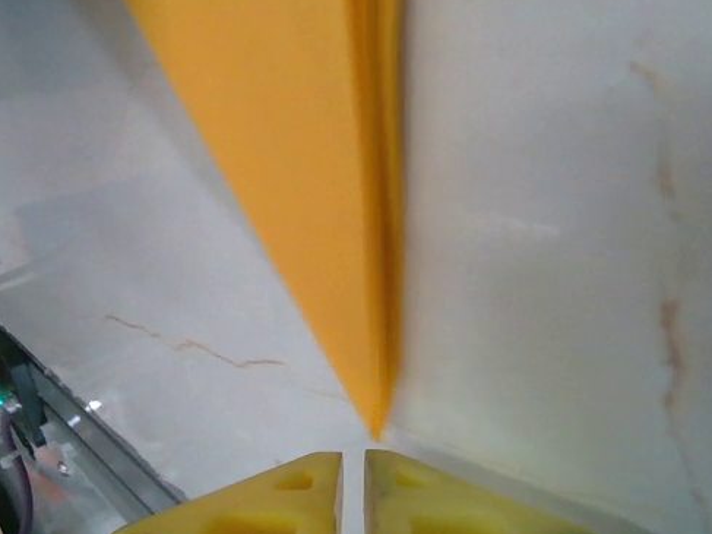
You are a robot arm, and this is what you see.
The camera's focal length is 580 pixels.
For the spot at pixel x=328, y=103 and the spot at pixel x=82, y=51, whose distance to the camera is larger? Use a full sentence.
Of the pair the spot at pixel x=328, y=103 and the spot at pixel x=82, y=51, the one farther out is the spot at pixel x=82, y=51.
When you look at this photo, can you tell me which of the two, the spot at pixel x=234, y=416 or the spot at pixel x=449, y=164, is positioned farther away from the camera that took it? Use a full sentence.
Between the spot at pixel x=234, y=416 and the spot at pixel x=449, y=164, the object deeper in the scene is the spot at pixel x=234, y=416.
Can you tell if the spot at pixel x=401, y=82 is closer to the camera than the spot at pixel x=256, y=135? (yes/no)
yes
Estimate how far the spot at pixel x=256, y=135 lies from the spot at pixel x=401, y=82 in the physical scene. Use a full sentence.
The distance separating the spot at pixel x=401, y=82 and the spot at pixel x=256, y=135 is roughly 31 mm.
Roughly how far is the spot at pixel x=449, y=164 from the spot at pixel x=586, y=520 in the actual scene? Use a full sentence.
The spot at pixel x=449, y=164 and the spot at pixel x=586, y=520 are 51 mm apart.
